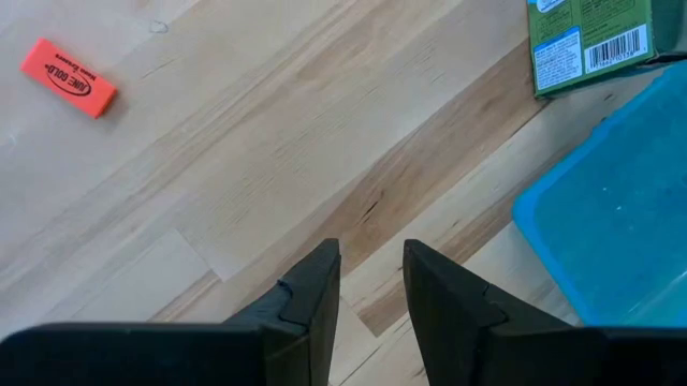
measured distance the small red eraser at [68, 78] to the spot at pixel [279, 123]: 0.116 m
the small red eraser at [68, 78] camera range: 0.188 m
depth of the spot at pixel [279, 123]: 0.210 m
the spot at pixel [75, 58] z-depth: 0.192 m
